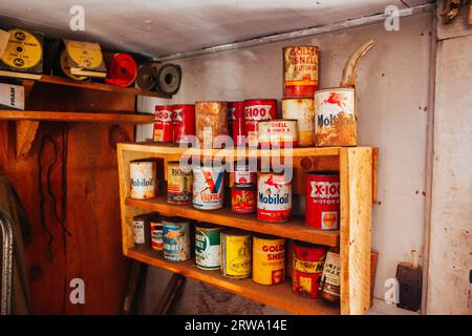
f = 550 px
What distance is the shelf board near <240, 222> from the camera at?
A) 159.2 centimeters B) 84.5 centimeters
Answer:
A
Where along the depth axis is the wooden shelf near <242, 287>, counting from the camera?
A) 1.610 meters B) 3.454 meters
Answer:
A
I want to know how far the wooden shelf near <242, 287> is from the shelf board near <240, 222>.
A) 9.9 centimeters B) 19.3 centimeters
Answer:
B
